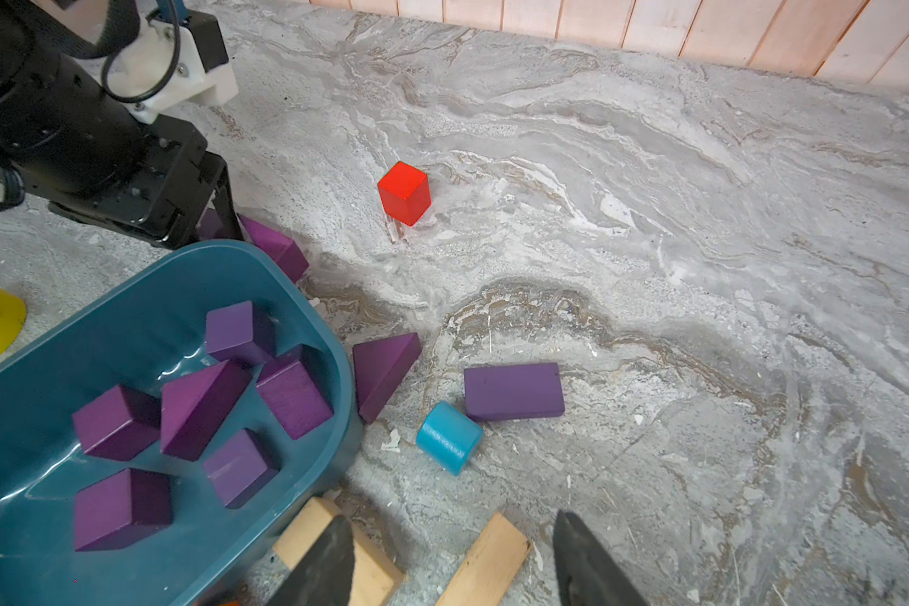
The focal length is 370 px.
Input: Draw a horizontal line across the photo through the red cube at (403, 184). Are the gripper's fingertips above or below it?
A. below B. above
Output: A.
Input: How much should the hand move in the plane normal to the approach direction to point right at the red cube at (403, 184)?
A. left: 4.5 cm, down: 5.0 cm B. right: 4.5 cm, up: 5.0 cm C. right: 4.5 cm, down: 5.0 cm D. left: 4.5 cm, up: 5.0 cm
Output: D.
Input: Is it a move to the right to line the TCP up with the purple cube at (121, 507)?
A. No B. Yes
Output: A.
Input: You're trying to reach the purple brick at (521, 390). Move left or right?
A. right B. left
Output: A.
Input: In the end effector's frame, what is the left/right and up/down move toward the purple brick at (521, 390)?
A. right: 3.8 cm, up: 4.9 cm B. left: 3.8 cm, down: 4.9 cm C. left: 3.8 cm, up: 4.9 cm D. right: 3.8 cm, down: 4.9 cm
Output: D.
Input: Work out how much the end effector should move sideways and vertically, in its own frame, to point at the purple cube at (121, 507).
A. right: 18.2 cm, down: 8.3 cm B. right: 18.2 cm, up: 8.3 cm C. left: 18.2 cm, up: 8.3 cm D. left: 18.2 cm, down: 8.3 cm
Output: D.
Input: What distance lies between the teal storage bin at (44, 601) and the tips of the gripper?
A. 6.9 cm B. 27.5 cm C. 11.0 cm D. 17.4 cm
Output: B.
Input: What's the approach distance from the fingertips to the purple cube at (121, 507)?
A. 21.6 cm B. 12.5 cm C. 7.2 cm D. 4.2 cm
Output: C.
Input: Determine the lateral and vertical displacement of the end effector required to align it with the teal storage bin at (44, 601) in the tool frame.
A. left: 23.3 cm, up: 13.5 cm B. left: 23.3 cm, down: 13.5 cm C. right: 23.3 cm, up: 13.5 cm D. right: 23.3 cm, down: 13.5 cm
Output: B.
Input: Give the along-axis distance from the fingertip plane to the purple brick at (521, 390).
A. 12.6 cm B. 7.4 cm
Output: A.
